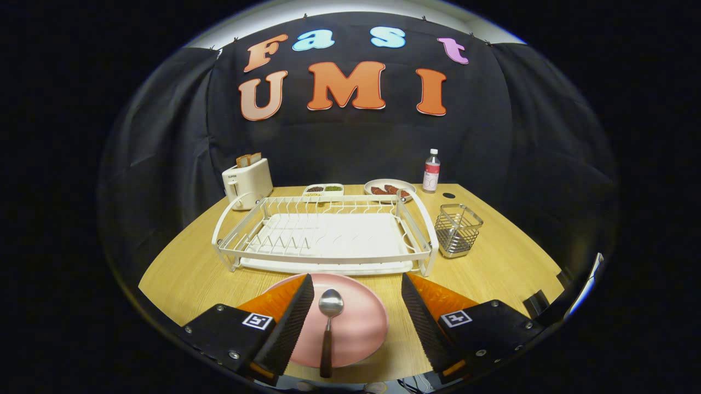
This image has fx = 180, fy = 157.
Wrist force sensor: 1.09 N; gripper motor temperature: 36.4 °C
Give me the range from the camera to the spoon at [330, 323]. (Unit: millimeters) No need to be exact.
=> 203 mm
For the plate at [356, 323] and the spot at pixel [334, 100], whose distance to the camera is larger?
=> The spot at pixel [334, 100]
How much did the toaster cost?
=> I can't tell the toaster's price from a photo.
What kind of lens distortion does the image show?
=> Strong fisheye distortion with black corners
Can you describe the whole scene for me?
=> A wooden table stands in front of a black curtain with colourful letters on it. On the table are a white dish rack, a toaster, a metal wire basket, a bottle and some dishes, including a pink plate with a spoon on it. Two black and orange gripper fingers reach in from the bottom of the view.
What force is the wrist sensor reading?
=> 1.09 N
